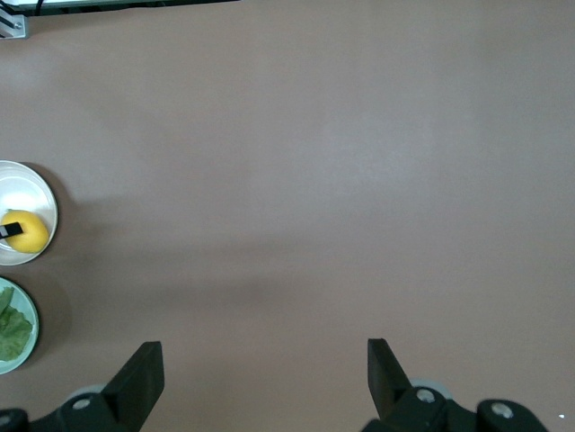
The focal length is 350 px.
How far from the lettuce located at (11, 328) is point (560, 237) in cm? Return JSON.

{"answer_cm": 104.3}

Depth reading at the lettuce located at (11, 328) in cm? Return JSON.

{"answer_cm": 66.9}

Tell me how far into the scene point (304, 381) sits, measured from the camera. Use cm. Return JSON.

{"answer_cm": 65.9}

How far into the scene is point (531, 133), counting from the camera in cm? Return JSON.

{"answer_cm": 61.1}

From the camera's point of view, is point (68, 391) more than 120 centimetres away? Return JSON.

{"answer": false}

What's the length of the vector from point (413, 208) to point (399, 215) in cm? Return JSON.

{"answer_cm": 2.9}

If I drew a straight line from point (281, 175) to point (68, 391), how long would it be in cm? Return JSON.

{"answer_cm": 60.2}

